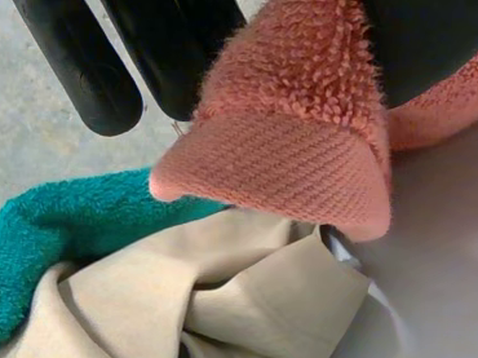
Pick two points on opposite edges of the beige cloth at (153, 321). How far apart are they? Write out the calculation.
Physical span ≈ 14.8 cm
Endpoints: (11, 341), (365, 292)
Span in pixels = √((365 − 11)² + (341 − 292)²) = 357 px
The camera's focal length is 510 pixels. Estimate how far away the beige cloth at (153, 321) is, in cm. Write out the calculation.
Depth = focal length × physical span / span in pixels = 510 × 14.8 / 357 = 21.1 cm
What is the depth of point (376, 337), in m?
0.214
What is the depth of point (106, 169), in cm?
62.2
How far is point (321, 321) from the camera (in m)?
0.207
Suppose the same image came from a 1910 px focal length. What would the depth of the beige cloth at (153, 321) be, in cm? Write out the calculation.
Depth = focal length × physical span / span in pixels = 1910 × 14.8 / 357 = 79.2 cm
